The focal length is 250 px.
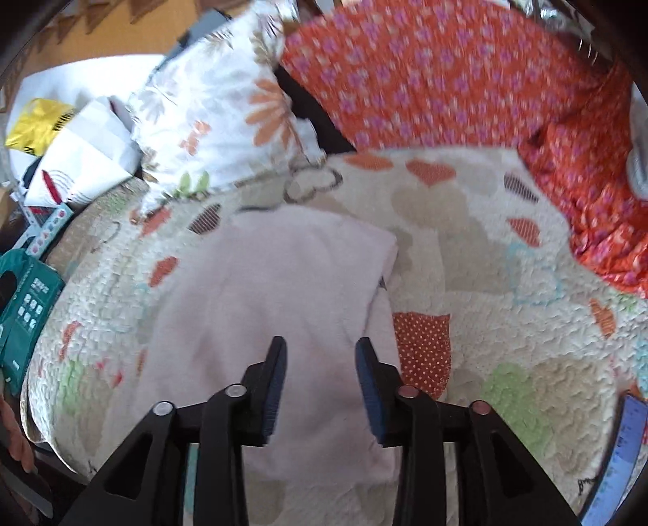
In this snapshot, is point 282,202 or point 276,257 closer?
point 276,257

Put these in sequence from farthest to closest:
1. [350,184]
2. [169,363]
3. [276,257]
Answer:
[350,184]
[276,257]
[169,363]

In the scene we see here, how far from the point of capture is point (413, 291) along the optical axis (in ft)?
0.779

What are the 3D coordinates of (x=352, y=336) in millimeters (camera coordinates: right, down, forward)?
(25, 46, 189)

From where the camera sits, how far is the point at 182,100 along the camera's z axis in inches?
14.19

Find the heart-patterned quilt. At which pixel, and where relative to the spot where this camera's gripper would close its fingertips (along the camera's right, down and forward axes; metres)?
[506,323], offset (0.181, 0.009, 0.062)

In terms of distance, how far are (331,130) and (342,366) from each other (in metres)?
0.471

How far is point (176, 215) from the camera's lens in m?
0.434

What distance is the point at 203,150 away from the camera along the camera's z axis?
1.319ft

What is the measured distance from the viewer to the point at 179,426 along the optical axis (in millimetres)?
61

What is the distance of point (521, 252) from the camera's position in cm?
23.8

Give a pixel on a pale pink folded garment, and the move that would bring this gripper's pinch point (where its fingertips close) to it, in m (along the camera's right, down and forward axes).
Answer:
(283, 307), offset (-0.034, -0.010, 0.090)

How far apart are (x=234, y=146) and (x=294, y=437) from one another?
45.9 centimetres

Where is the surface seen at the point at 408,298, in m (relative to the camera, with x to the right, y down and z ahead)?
(0.086, 0.021, 0.233)

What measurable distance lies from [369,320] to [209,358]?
14.0 cm

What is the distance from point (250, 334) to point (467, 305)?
207 mm

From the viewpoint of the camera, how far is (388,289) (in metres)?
0.245

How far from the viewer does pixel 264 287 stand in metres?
0.237

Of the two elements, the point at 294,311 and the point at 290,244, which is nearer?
the point at 294,311
